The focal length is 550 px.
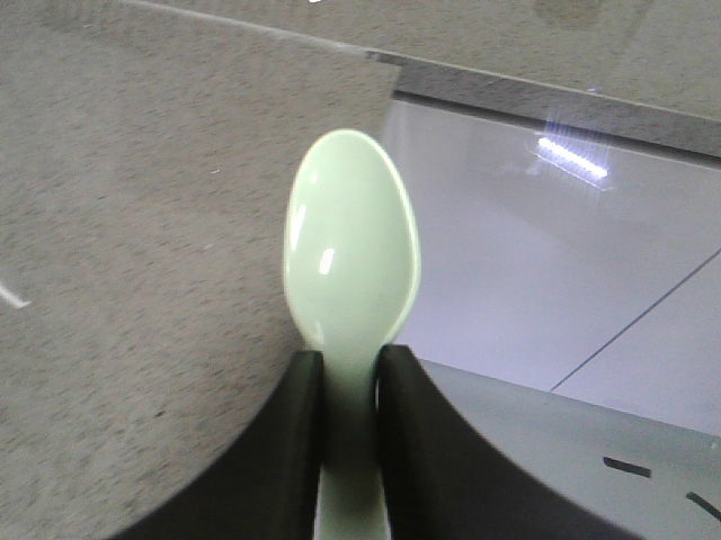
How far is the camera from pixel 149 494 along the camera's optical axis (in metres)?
0.30

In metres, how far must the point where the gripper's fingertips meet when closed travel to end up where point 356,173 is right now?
0.05

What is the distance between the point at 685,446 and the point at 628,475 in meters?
0.15

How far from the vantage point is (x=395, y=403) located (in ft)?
0.31

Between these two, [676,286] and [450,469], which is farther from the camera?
[676,286]

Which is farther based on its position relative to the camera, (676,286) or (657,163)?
(676,286)

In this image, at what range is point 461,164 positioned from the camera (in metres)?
0.62

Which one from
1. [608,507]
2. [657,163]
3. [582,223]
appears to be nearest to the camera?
[657,163]

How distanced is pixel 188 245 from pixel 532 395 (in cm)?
100.7

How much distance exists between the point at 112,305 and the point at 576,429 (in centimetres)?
108.2

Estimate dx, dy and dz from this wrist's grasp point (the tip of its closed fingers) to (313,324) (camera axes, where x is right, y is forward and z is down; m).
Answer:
(-0.008, 0.002, -0.013)

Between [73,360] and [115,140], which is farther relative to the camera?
[115,140]

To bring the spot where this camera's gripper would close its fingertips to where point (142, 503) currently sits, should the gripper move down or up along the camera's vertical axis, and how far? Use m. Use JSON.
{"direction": "down", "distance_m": 0.109}

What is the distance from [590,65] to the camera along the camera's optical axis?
513 mm

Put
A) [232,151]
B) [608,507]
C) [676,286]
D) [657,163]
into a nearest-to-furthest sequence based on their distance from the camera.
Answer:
[232,151], [657,163], [676,286], [608,507]

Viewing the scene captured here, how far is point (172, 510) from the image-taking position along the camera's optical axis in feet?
0.21

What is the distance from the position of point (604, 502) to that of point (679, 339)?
465mm

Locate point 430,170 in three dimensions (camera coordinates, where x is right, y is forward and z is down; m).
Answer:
(0.097, 0.639, -0.087)

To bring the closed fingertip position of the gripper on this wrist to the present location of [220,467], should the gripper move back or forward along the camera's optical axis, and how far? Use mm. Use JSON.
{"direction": "back", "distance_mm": 46}

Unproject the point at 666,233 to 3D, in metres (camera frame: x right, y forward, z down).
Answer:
(0.367, 0.641, -0.014)

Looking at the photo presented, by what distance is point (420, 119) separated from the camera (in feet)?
1.90

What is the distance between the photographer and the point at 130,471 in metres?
0.31

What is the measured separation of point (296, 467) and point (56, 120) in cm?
46.0

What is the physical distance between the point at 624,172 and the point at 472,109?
171 mm

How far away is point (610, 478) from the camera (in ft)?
3.70

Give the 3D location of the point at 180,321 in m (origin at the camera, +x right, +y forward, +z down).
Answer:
(-0.107, 0.359, 0.049)

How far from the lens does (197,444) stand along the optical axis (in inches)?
12.52
